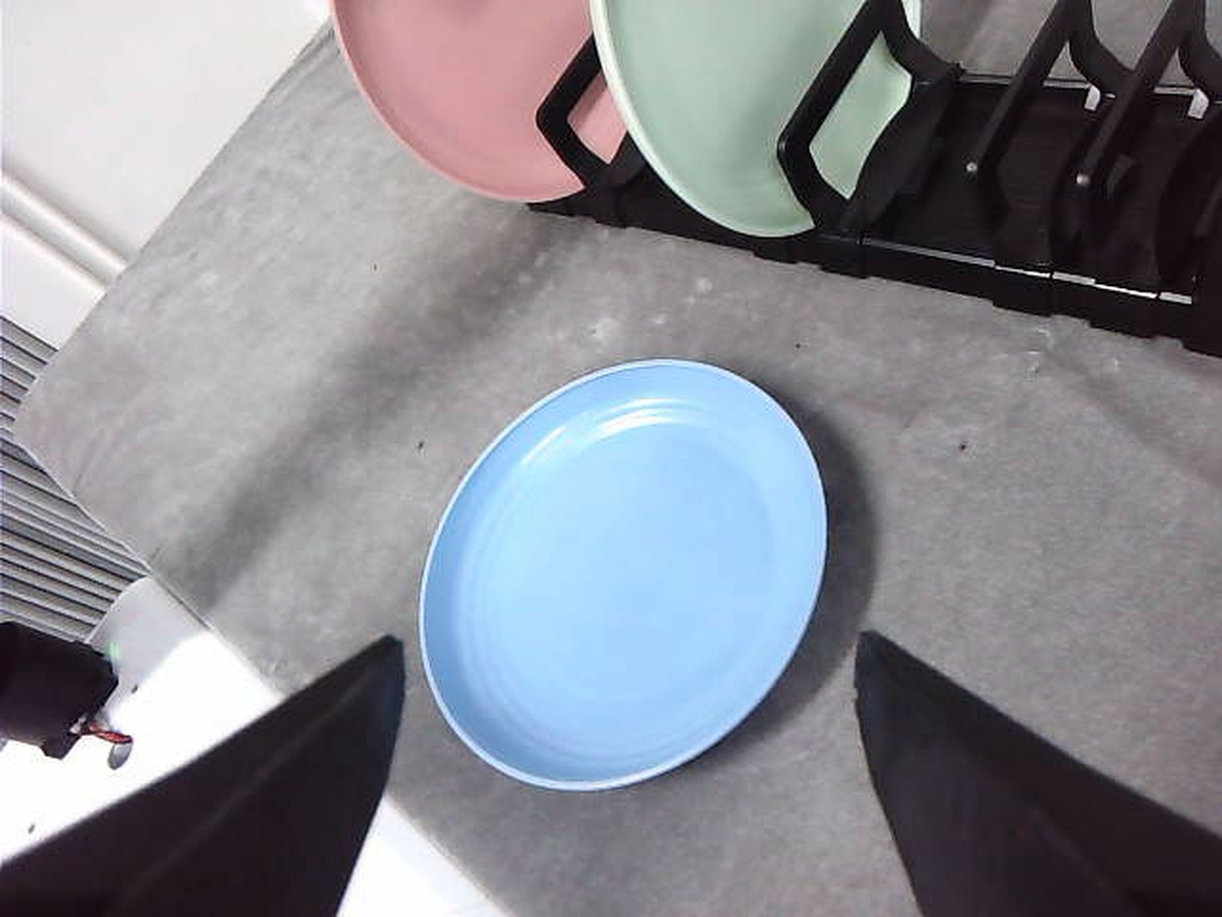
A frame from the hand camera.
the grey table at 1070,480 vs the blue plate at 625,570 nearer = grey table
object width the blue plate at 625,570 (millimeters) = 195
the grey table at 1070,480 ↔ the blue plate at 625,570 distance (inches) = 7.3
